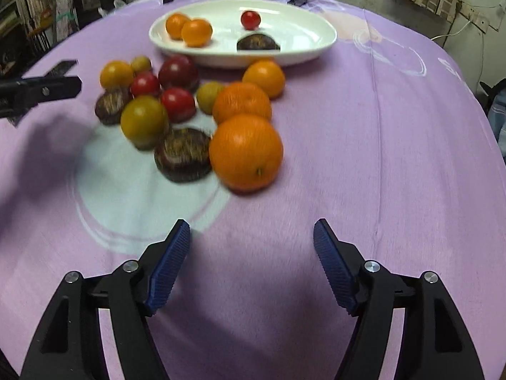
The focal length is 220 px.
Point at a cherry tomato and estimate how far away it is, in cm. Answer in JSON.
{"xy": [250, 18], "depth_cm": 26.3}
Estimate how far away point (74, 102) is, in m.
0.197
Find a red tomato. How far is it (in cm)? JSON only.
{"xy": [179, 102], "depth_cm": 16.5}
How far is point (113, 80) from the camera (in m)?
0.186
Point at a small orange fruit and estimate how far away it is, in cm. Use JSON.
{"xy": [246, 147], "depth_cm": 11.8}
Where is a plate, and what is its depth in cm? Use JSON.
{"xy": [304, 34], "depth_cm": 28.5}
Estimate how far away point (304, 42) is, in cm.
26.7
